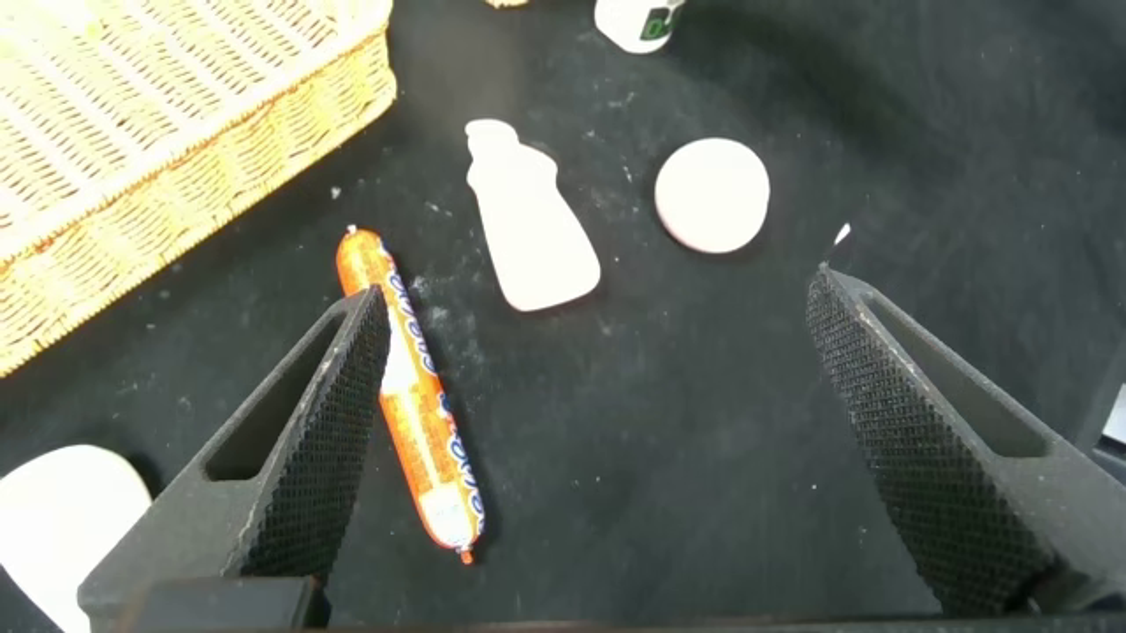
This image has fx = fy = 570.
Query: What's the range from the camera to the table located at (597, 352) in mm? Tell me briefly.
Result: Maybe 314 millimeters.
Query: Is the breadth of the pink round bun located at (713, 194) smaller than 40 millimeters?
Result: no
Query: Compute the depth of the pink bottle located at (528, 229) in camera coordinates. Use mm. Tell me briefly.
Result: Looks like 308 millimeters.
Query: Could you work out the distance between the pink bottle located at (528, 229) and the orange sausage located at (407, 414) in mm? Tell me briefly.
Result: 116 millimeters or so.
